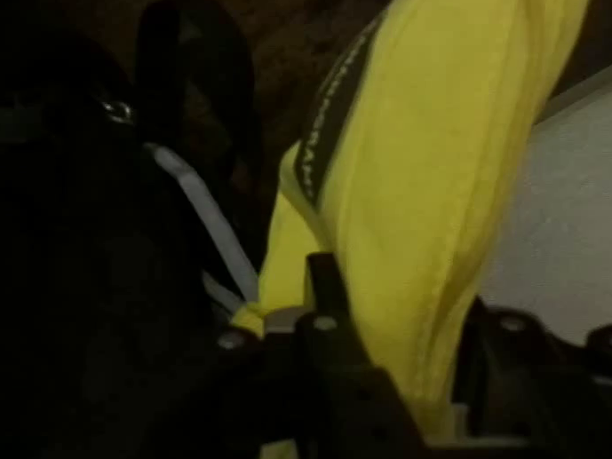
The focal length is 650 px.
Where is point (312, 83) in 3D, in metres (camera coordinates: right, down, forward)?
(0.003, -0.079, 0.356)

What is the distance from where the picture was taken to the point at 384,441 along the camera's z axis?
87mm

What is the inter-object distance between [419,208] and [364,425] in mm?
63

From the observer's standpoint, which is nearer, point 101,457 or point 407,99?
point 101,457

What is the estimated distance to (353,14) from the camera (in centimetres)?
34.3

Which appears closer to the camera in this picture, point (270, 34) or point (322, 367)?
point (322, 367)

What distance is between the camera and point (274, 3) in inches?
13.17

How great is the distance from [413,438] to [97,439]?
44 mm

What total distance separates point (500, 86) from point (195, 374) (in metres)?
0.086

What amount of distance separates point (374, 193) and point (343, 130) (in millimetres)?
17

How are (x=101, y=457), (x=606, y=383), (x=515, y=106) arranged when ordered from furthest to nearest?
(x=515, y=106)
(x=606, y=383)
(x=101, y=457)

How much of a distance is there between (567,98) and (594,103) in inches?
0.64

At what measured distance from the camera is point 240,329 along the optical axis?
0.402 ft

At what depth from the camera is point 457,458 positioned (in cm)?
9.3

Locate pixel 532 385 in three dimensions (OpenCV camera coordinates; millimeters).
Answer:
(35, 24, 103)

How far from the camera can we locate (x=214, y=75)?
341mm

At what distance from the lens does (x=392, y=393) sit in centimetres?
9.8

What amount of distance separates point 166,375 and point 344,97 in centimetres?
7.9

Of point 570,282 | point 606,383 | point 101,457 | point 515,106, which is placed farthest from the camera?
point 570,282

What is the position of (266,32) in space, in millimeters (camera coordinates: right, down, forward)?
(-21, -102, 340)

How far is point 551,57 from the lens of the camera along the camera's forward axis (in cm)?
14.3

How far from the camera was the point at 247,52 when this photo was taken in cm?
34.2

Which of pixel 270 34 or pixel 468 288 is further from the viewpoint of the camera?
pixel 270 34
